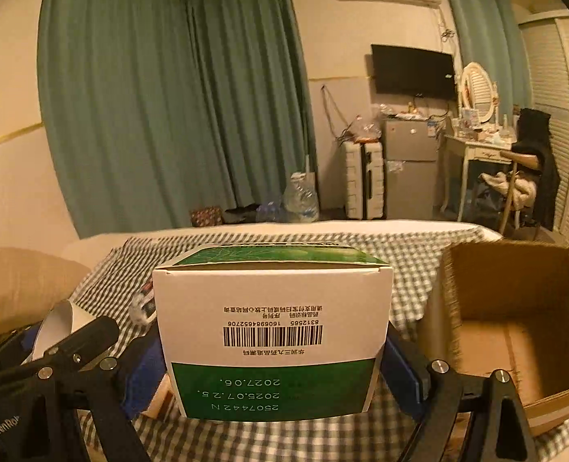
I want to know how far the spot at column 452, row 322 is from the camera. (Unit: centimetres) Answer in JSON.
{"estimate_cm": 19}
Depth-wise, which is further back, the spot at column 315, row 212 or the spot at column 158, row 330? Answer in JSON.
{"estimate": "spot at column 315, row 212"}
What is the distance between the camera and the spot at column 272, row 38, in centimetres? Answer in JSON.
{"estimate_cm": 166}
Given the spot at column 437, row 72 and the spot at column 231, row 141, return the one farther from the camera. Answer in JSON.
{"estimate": "spot at column 231, row 141"}
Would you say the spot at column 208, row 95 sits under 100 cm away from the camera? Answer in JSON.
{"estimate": false}
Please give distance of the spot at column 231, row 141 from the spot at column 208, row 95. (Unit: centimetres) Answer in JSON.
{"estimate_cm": 50}
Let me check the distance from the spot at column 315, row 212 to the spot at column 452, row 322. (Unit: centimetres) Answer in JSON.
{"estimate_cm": 161}
